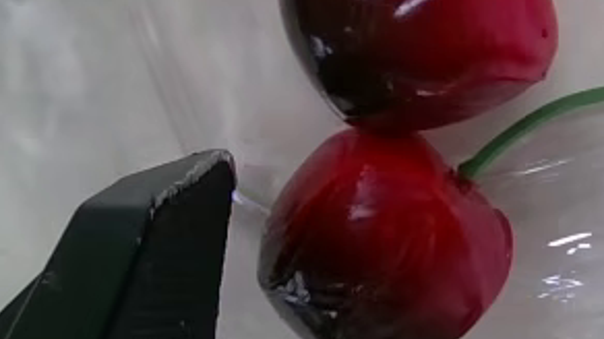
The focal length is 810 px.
Find the true width of the red cherry at (385, 255). Give it in mm.
Answer: 27 millimetres
What's the z-distance of the red cherry at (385, 255) from the camera?
a) 215 millimetres
b) 136 millimetres
c) 86 millimetres
Answer: c) 86 millimetres
